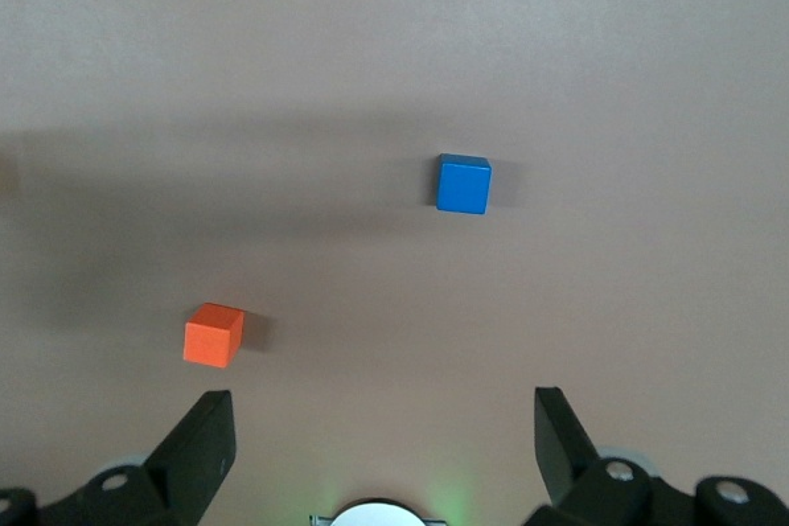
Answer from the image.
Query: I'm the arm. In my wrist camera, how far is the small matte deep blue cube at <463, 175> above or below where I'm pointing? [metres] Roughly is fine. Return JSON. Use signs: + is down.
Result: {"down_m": -0.05}
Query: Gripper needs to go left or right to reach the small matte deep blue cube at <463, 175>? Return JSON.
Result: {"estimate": "right"}
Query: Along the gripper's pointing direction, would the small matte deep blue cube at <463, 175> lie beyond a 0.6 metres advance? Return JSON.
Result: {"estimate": false}
